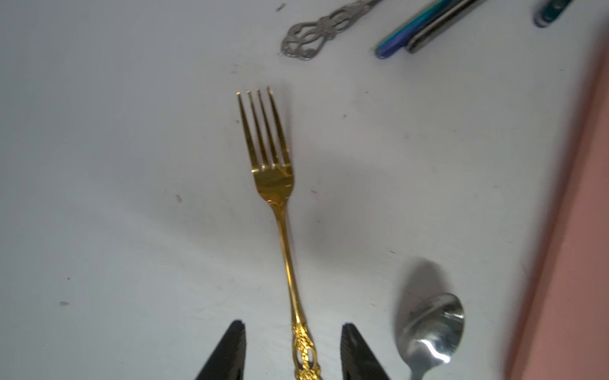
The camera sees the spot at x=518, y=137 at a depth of 169 mm.
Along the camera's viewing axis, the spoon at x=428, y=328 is 149 mm out.
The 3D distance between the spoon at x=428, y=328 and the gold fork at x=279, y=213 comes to 111 mm.
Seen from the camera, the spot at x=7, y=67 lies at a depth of 174 mm.
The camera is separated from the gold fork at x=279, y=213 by 164 mm.
